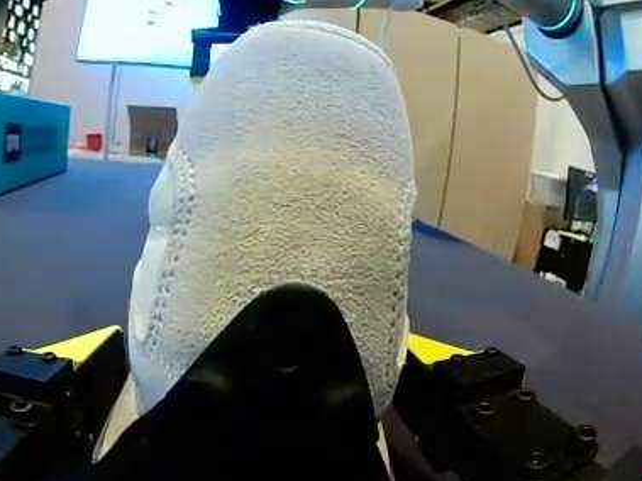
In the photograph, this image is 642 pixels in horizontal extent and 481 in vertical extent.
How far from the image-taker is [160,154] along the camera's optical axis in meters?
1.634

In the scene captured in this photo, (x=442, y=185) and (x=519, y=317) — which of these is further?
(x=442, y=185)

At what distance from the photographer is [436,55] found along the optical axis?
7.217ft

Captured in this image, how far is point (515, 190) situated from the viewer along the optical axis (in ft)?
8.781

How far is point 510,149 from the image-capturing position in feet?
8.391

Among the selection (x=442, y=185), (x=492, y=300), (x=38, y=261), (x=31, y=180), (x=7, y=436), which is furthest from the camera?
(x=442, y=185)

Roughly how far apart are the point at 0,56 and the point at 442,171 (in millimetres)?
6616

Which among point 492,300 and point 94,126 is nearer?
point 492,300

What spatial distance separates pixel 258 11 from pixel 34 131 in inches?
15.71

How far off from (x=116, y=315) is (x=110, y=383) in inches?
3.97

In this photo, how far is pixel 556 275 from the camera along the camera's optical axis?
2.153 meters

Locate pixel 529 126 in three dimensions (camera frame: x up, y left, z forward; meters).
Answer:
(0.871, -1.794, 2.537)

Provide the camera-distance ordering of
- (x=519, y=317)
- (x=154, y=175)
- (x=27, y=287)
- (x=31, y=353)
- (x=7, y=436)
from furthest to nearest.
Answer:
1. (x=154, y=175)
2. (x=519, y=317)
3. (x=27, y=287)
4. (x=31, y=353)
5. (x=7, y=436)

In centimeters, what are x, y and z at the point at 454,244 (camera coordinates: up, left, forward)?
(-0.9, -17.9, 45.6)

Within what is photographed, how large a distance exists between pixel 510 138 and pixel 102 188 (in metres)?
2.878

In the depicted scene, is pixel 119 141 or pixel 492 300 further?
pixel 119 141

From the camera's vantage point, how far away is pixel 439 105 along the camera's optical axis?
7.591ft

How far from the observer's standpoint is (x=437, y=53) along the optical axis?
7.213ft

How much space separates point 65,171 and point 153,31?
1219mm

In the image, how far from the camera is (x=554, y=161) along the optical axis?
2529 mm

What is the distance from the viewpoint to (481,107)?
2.394m

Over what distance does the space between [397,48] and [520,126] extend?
4.139ft

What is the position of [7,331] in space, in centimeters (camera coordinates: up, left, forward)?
(-5.1, 14.8, 12.1)
